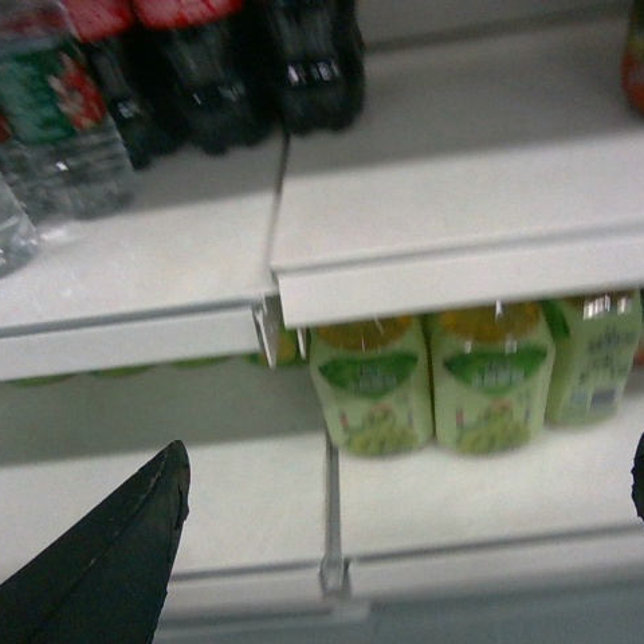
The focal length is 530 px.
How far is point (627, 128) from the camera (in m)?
0.370
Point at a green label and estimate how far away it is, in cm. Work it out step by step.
Pixel: (51, 101)
Edges: (4, 108), (87, 72)
Span in the image = sqrt((87 - 4)**2 + (108 - 72)**2) = 90 px
Actual span ~ 5.7 cm
Depth = focal length * actual span / span in the image = 530 * 5.7 / 90 = 33.6 cm
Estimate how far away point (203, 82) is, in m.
0.402
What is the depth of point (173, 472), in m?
0.090
